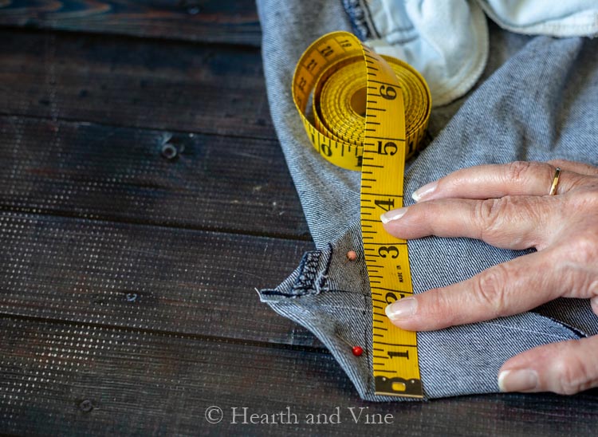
Say whether the point at (524, 306) sits closer to the lens than the point at (87, 76) does. Answer: Yes
Tell me the distance between the point at (524, 306) and the yellow measuring tape located at (372, 147). (Unit: m) No need to be exact. Answer: About 0.10 m apart.
Can you tell how far the yellow measuring tape located at (372, 147) is from the camera in m? No need to be exact. Answer: Its depth is about 0.43 m.
